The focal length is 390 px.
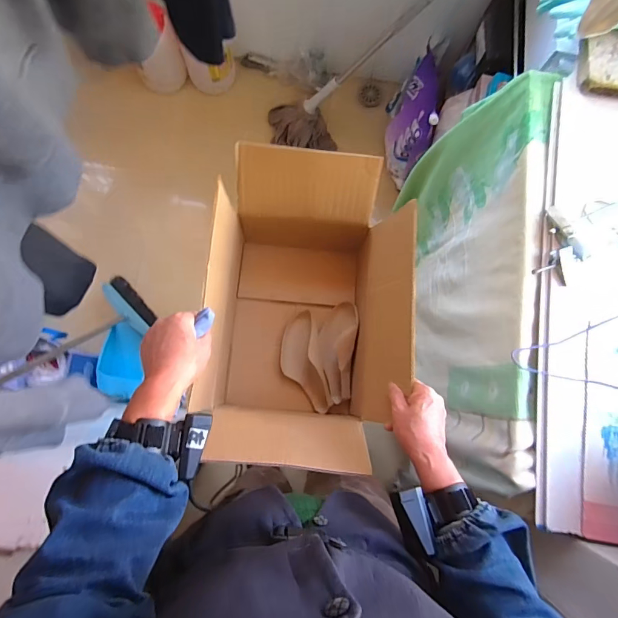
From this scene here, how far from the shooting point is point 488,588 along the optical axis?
381 millimetres

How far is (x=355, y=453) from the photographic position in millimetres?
555

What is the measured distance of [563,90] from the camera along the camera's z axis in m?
0.701

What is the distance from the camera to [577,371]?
623 mm

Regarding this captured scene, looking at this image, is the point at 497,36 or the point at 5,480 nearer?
the point at 5,480

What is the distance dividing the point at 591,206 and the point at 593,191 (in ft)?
0.093

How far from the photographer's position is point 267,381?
0.779 metres

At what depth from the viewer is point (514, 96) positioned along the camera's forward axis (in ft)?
2.398

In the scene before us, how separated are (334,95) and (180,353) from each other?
1622mm

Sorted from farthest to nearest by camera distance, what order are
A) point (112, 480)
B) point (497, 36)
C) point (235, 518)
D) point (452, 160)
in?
point (497, 36) > point (452, 160) > point (235, 518) > point (112, 480)

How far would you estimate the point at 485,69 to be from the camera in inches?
46.35

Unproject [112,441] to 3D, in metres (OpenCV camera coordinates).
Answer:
(-0.193, 0.130, 0.386)

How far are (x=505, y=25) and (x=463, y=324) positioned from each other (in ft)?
2.939

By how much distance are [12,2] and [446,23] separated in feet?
4.670

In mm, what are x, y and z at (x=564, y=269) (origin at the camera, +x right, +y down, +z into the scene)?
(416, -63, 640)

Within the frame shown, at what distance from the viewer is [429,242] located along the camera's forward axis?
1100mm

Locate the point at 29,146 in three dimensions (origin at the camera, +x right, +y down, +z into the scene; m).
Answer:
(-0.221, -0.129, 0.312)

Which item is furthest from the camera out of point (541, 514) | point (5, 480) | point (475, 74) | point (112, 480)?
point (475, 74)

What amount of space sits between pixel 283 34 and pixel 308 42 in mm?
102

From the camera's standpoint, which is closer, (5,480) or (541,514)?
(541,514)

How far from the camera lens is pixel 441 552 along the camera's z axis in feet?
1.389

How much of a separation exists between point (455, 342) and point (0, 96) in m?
0.834

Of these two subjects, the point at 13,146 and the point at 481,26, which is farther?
the point at 481,26
